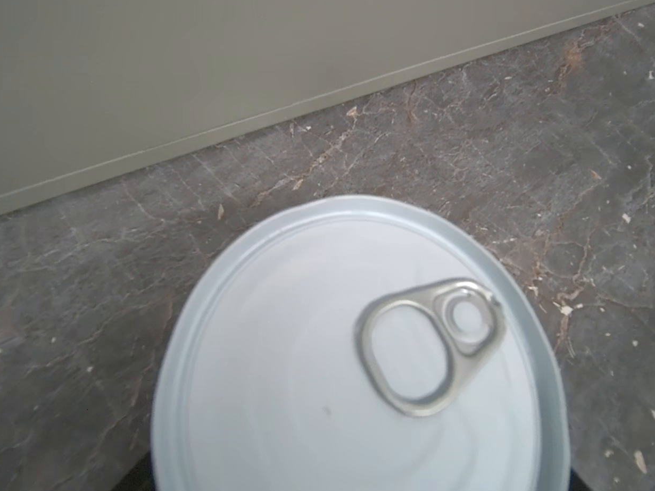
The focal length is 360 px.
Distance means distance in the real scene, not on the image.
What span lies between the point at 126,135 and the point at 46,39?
1.53 inches

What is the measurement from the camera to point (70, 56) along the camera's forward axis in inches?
3.86

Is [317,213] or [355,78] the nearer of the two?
[317,213]

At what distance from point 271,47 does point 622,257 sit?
17.7 cm

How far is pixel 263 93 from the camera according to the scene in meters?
0.141

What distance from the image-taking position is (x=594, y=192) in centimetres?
17.1

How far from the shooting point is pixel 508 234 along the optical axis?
15.7 cm

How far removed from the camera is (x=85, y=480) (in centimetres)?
11.2

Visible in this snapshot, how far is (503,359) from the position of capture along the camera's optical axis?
74mm

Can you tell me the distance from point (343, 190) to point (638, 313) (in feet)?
0.459

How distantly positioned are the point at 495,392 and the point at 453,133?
13.4 centimetres

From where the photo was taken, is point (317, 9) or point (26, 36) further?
point (317, 9)

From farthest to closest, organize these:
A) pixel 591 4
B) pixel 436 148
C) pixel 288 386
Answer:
pixel 591 4 > pixel 436 148 > pixel 288 386

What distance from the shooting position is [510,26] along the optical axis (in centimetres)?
18.0

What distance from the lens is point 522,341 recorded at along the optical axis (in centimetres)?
7.6

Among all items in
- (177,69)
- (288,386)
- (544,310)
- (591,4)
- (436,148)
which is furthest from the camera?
(591,4)

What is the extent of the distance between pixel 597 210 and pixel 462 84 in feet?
0.298

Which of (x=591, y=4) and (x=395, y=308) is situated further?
(x=591, y=4)

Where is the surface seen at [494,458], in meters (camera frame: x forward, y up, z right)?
(0.066, -0.037, 0.031)

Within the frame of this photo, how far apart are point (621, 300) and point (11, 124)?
0.233 meters

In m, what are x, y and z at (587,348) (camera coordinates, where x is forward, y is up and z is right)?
(0.143, -0.040, 0.107)

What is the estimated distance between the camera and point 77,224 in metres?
0.137

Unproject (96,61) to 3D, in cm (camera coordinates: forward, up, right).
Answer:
(10.3, 4.9, -6.5)
